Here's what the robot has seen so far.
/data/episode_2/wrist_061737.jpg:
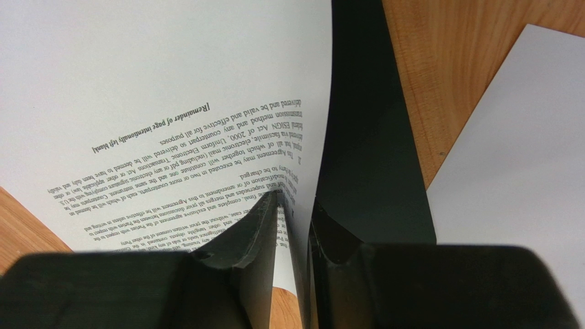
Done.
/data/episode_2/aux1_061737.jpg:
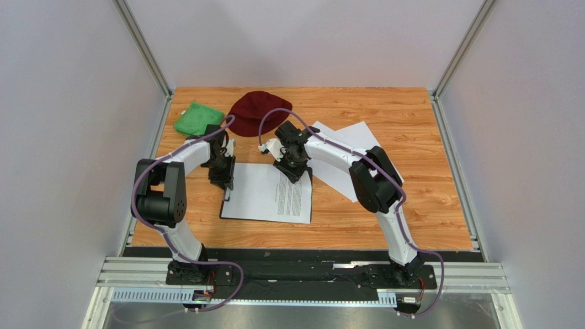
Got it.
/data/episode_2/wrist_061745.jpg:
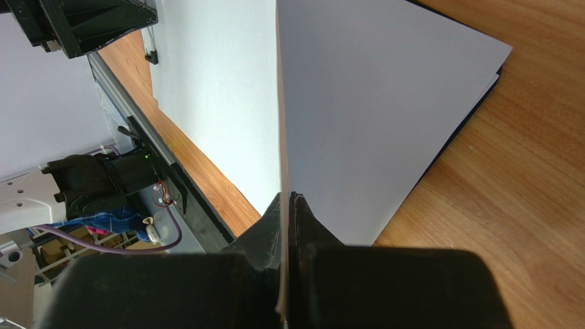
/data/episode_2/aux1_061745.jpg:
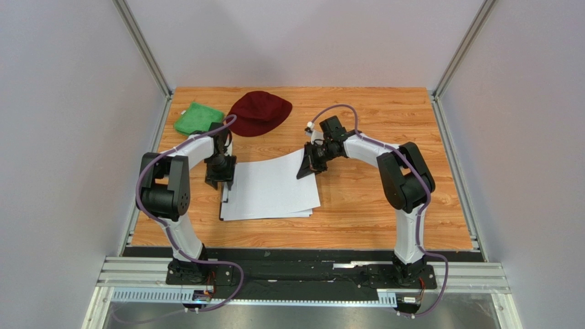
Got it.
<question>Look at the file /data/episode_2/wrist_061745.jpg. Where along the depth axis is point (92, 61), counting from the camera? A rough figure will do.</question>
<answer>About 60 cm from the camera.</answer>
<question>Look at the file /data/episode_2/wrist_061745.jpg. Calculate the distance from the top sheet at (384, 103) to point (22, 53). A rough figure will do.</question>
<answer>I'd say 70 cm.</answer>
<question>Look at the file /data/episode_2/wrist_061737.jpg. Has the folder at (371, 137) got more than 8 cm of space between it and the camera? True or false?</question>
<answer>true</answer>
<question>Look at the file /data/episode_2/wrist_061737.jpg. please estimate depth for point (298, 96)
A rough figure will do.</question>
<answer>Roughly 12 cm from the viewpoint.</answer>
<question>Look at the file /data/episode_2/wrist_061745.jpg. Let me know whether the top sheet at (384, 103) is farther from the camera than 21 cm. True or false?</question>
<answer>false</answer>
